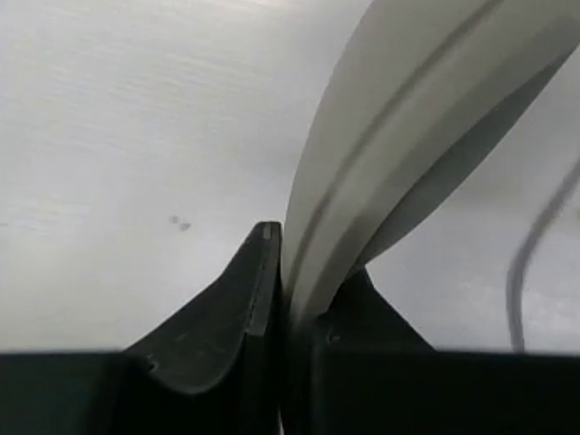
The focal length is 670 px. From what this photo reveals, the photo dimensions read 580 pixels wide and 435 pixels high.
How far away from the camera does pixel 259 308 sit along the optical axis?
96 mm

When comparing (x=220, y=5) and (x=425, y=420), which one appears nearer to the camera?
(x=425, y=420)

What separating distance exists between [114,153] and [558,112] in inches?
7.40

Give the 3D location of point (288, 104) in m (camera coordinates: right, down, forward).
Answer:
(0.000, -0.047, 0.274)

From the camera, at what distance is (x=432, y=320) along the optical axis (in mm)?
300

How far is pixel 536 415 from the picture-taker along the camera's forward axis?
32 mm

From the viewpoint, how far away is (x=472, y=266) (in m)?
0.29

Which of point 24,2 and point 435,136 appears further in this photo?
point 24,2

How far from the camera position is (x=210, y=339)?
0.279ft

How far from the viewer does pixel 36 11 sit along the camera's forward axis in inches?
10.53

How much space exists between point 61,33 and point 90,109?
32 mm

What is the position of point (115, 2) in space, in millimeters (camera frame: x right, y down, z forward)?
(-70, -86, 265)

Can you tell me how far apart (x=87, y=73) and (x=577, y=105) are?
20.4 cm

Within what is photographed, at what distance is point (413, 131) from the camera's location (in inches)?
3.16

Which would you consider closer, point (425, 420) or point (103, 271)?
point (425, 420)

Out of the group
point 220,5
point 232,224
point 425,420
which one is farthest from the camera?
point 232,224

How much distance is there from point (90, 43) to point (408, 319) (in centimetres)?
18.0

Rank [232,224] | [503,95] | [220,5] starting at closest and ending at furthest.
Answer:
[503,95] < [220,5] < [232,224]

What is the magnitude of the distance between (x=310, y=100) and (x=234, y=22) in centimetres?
4.4

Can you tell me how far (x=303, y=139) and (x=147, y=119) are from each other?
65mm

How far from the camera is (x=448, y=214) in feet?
0.93

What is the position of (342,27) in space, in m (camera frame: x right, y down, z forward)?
(0.021, -0.077, 0.264)

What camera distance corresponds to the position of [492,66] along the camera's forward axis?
7.5cm
